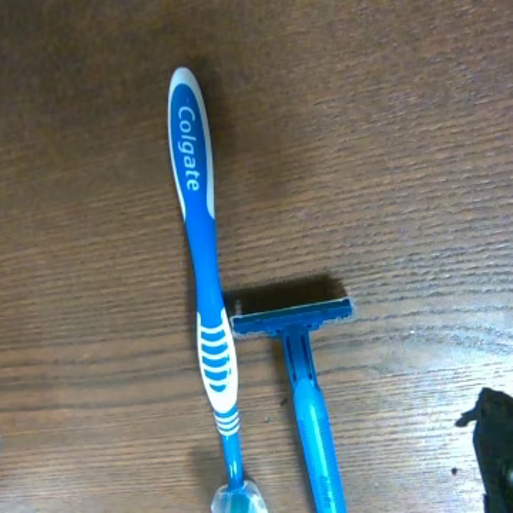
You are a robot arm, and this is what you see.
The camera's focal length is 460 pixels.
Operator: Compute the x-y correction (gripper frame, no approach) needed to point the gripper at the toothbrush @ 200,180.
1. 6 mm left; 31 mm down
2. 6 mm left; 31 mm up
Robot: 2
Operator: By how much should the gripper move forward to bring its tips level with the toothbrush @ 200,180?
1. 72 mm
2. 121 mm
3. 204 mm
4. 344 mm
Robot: 1
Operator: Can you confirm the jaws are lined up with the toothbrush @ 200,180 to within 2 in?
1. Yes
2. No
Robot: 1
